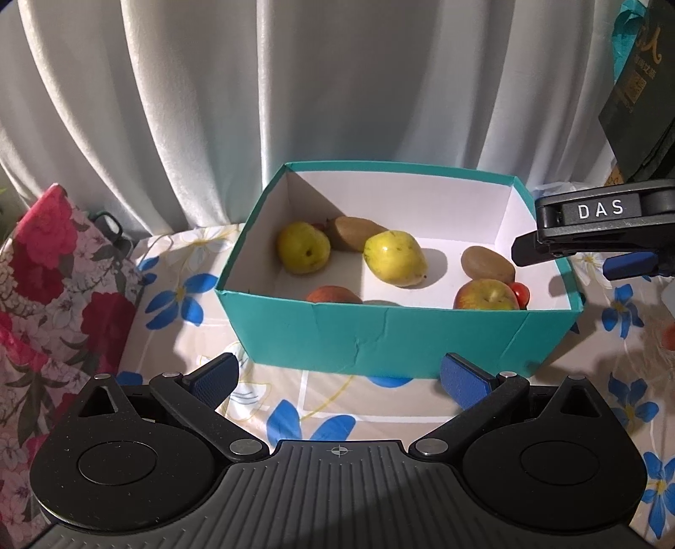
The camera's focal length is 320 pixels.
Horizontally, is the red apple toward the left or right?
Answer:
right
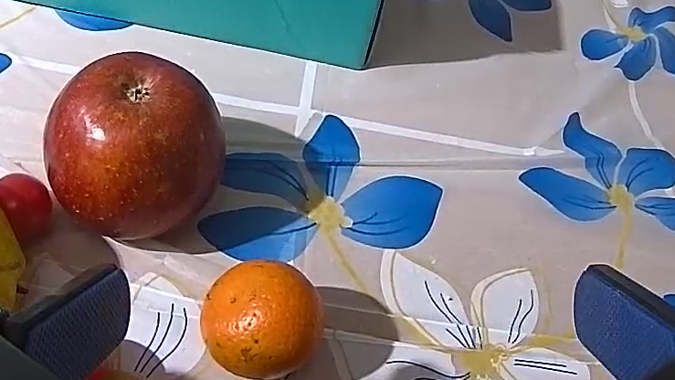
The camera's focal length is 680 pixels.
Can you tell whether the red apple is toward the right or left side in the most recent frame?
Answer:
left
